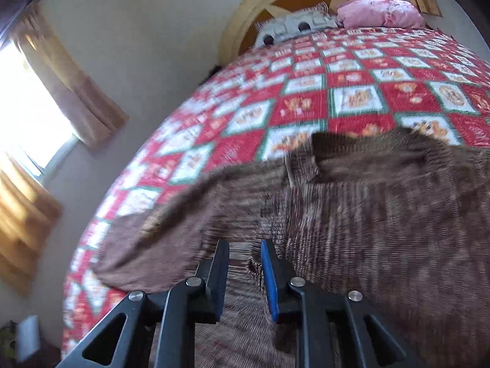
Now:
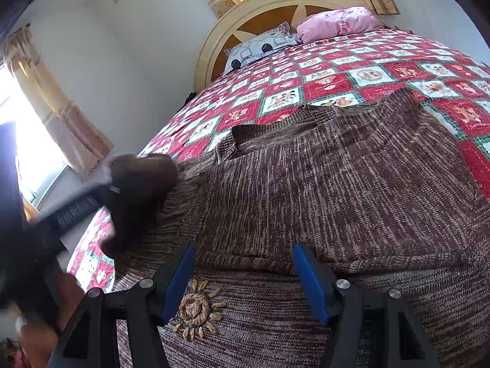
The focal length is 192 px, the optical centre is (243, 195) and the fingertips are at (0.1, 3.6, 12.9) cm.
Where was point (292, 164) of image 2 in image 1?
[409, 230]
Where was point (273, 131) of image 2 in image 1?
[367, 153]
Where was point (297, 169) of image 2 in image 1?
[415, 241]
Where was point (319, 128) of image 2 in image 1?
[433, 176]
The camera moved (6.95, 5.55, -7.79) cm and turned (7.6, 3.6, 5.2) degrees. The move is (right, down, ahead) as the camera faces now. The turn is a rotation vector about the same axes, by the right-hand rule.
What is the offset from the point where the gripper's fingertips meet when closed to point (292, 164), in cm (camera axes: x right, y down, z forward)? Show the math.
Match in image 1: (409, 230)
Lens distortion: too large to triangulate
Depth ≈ 17.3 cm
Right of the camera ≈ 4.6 cm
Down from the camera ≈ -2.9 cm
Offset = (right, down, depth) − fingertips = (4.6, -2.9, 17.3) − (0.1, 3.6, 12.9) = (4.5, -6.5, 4.4) cm
If I closed now, would that point be between the fingertips? no
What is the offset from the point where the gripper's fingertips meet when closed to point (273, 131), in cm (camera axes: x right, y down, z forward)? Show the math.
Match in image 1: (367, 153)
Lens distortion: too large to triangulate
Depth ≈ 24.7 cm
Right of the camera ≈ 4.1 cm
Down from the camera ≈ -8.5 cm
Offset = (right, down, depth) − fingertips = (4.1, -8.5, 24.7) − (0.1, 3.6, 12.9) = (4.0, -12.1, 11.8) cm
If I closed now, would that point be between the fingertips? no
